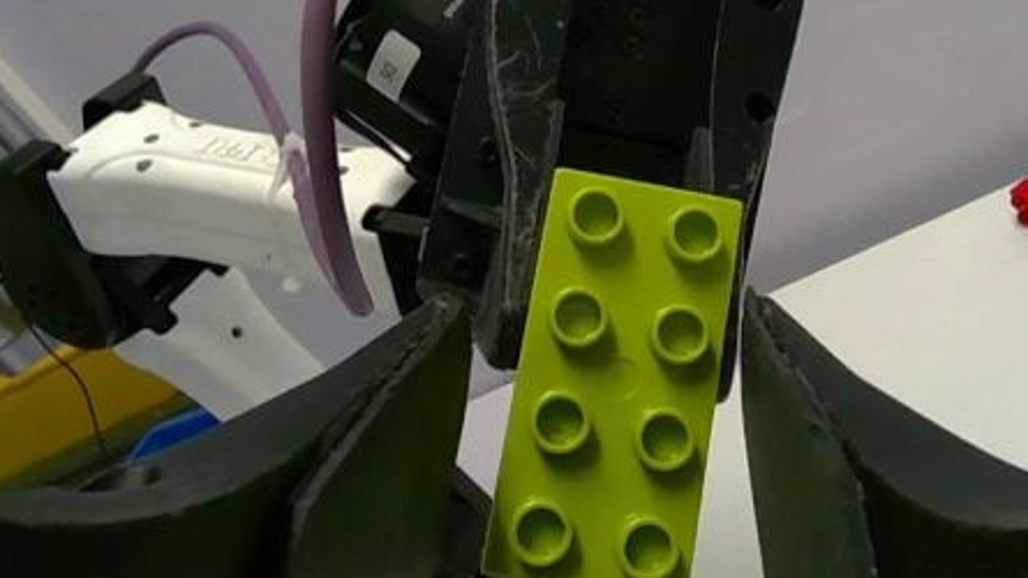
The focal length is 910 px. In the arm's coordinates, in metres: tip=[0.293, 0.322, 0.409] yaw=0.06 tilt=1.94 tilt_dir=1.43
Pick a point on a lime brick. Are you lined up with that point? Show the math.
Lime brick: pixel (599, 493)
Going straight down, the gripper lands at: (604, 313)
Error right in the image ≈ -0.009 m
Error up in the image ≈ -0.020 m
Image right, in the arm's axes = (cos(yaw), sin(yaw)) = (cos(0.06), sin(0.06)) = (0.998, 0.060)
Image up, in the arm's axes = (-sin(yaw), cos(yaw)) = (-0.060, 0.998)
Move = error right · image right + error up · image up = -0.009 · (0.998, 0.060) + (-0.020) · (-0.060, 0.998) = (-0.008, -0.021) m
Target = tip + move = (0.293, 0.322) + (-0.008, -0.021) = (0.285, 0.301) m
Distance to move = √((-0.008)² + (-0.021)²) = 0.022 m
Lined up (within 0.02 m)? 0.022 ≥ 0.02, so no
